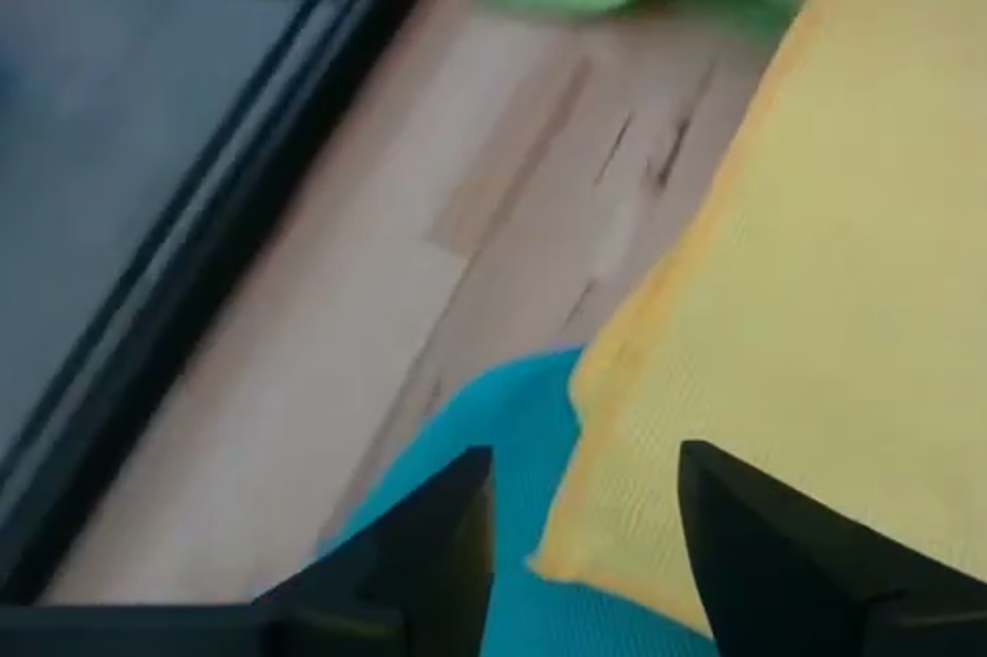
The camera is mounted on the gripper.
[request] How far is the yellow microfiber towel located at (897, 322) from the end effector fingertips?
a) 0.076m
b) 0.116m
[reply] b
